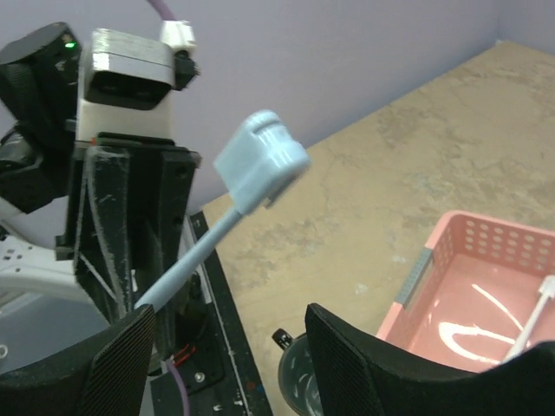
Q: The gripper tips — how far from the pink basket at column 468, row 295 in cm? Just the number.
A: 44
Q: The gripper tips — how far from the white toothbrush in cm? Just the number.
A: 45
